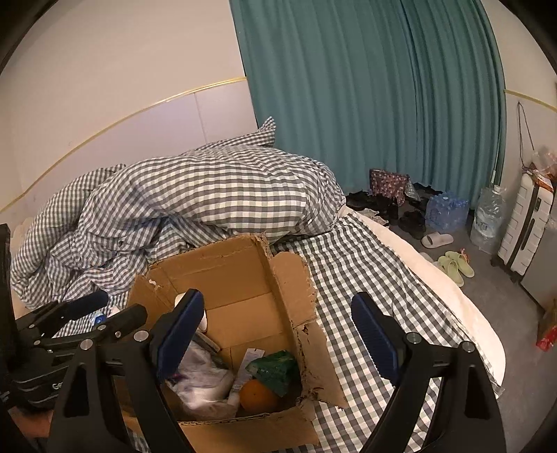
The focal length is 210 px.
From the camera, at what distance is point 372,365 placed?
0.851 ft

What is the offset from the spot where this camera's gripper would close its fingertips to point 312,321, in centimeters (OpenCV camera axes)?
(3.3, 4.9, 6.9)

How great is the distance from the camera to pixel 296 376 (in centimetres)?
24.9

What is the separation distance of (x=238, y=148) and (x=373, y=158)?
1.592 m

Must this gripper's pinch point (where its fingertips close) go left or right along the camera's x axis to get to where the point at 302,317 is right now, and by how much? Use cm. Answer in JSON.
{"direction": "right", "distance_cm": 2.3}

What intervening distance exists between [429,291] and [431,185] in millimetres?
2107

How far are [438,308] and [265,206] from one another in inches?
13.85

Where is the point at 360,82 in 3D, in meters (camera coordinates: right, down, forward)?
(0.649, -1.198, 1.305)

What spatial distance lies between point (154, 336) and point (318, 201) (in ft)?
1.262

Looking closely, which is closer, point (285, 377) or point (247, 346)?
point (285, 377)

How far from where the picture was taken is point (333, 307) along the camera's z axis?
0.368 meters

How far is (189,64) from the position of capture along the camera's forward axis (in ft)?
3.011

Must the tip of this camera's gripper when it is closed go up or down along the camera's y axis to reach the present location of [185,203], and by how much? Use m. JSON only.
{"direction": "up", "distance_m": 0.092}

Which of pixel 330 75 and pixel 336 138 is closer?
pixel 330 75

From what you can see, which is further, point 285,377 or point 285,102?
point 285,102

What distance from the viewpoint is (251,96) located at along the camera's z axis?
115.3 cm

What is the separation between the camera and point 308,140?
4.742 feet

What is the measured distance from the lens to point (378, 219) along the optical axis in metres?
1.494

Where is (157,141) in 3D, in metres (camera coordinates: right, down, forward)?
(-0.761, -0.580, 1.105)

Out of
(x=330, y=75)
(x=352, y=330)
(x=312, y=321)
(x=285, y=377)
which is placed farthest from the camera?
(x=330, y=75)

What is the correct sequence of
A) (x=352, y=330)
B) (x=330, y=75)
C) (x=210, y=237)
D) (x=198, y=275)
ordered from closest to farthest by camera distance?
(x=352, y=330) → (x=198, y=275) → (x=210, y=237) → (x=330, y=75)

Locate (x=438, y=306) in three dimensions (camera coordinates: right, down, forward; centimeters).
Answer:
(27.4, 12.5, 27.8)

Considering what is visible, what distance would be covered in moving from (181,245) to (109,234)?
0.752ft

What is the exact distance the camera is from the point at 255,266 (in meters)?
0.394

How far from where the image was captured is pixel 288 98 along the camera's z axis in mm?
1249

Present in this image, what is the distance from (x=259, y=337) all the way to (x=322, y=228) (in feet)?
0.896

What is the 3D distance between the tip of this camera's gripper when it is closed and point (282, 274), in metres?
0.125
